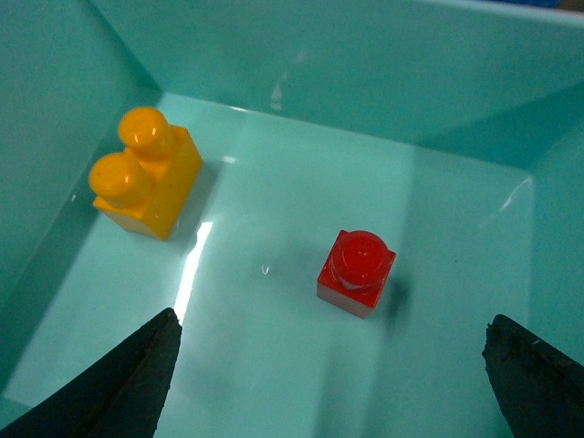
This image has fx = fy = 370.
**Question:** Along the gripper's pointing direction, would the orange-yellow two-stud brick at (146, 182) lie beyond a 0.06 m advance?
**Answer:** Yes

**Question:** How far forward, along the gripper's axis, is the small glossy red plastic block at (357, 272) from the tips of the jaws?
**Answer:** 0.055 m or so.

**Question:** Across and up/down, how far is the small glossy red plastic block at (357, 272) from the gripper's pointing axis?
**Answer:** It's 0.017 m right and 0.028 m down.

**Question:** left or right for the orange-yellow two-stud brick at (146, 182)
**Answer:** The orange-yellow two-stud brick at (146, 182)? left.

